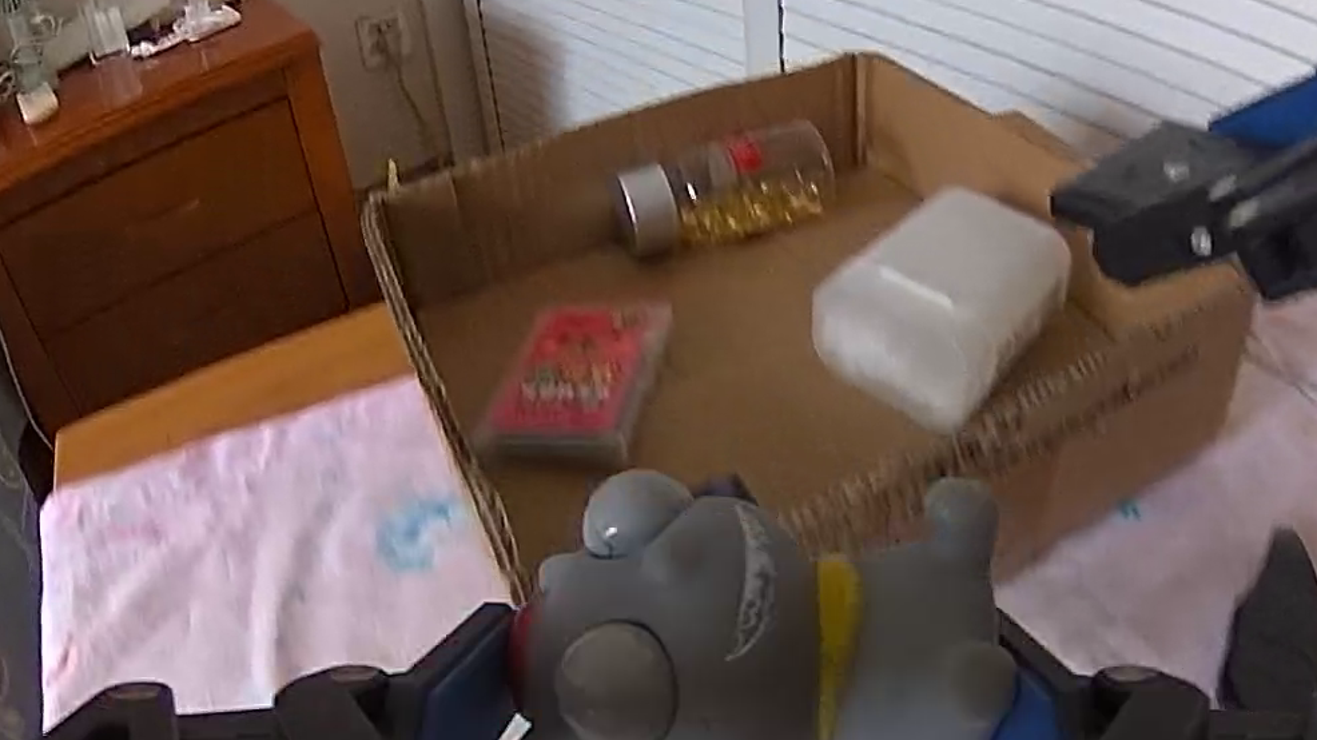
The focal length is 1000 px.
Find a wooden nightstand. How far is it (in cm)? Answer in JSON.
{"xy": [172, 223], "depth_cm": 98.1}
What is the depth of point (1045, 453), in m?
0.280
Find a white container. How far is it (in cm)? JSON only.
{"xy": [930, 314], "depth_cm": 33.1}
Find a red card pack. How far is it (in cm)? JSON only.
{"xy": [573, 392], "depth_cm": 35.0}
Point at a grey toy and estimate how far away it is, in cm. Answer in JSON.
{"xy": [685, 657], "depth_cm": 11.9}
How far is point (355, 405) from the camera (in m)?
0.397
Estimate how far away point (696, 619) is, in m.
0.120
